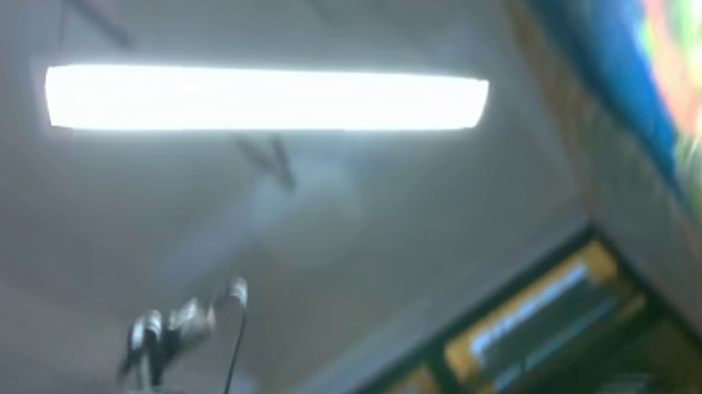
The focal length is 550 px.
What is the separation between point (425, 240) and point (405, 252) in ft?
0.405

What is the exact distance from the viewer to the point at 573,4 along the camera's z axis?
4.465ft

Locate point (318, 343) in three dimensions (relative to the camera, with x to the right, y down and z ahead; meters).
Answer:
(-0.178, 0.838, 3.133)

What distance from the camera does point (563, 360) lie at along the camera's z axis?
9.674ft

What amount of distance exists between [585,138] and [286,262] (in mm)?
1451

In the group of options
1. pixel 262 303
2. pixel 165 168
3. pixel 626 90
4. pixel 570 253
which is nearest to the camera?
pixel 626 90

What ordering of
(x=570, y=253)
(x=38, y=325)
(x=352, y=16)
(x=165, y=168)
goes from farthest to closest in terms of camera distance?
(x=570, y=253)
(x=38, y=325)
(x=165, y=168)
(x=352, y=16)

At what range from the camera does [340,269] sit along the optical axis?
110.23 inches

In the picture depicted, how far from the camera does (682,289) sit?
7.183 feet

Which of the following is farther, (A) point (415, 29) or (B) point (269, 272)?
(B) point (269, 272)

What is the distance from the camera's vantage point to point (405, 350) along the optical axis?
3389 mm

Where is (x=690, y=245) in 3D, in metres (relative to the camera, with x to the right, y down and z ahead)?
(1.126, 0.160, 1.729)

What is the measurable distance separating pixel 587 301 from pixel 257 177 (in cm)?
198.4

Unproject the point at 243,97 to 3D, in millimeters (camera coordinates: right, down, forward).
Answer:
(-269, -252, 1440)

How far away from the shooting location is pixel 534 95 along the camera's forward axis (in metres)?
2.404

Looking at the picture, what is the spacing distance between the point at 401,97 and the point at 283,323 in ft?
5.516

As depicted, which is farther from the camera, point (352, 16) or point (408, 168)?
point (408, 168)

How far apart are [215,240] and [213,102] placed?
114.5 centimetres

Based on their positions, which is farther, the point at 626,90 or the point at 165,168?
the point at 165,168

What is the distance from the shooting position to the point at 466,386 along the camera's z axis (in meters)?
3.205

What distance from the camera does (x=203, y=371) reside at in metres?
2.986

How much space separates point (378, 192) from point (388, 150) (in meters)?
0.233

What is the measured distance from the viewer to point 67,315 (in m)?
2.395
